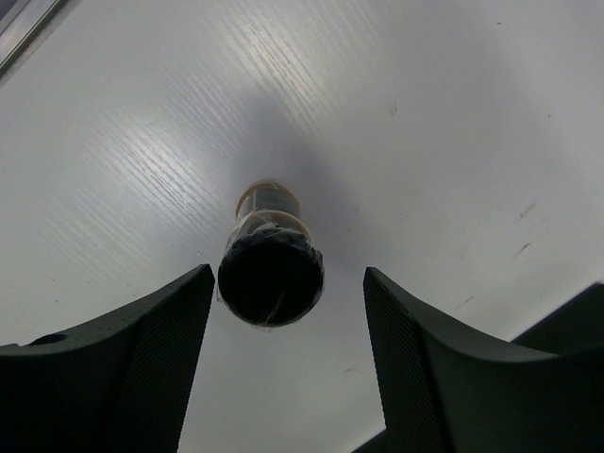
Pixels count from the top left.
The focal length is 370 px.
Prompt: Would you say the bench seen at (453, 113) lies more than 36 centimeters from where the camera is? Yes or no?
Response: No.

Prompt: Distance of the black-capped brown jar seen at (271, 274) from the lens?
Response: Approx. 13.6 centimeters.

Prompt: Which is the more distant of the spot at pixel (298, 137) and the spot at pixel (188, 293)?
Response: The spot at pixel (298, 137).

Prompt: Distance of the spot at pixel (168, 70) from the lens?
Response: Approx. 20.2 centimeters.

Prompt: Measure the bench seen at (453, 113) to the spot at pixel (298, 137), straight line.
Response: Approx. 9.6 centimeters.

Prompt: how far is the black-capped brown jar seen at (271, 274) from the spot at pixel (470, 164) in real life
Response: Approx. 16.6 centimeters.

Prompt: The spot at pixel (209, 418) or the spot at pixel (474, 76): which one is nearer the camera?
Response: The spot at pixel (474, 76).

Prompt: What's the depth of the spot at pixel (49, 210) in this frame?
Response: Approx. 22.2 centimeters.

